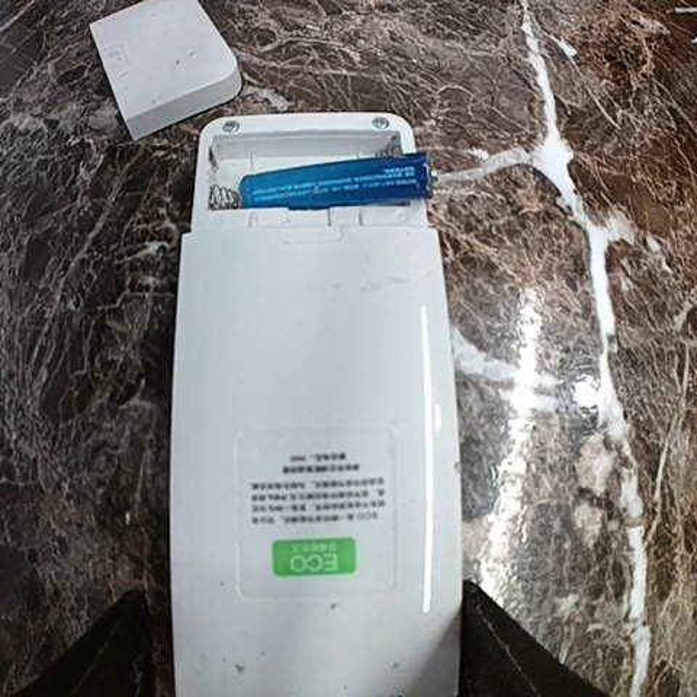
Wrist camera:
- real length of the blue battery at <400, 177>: 4.2 centimetres
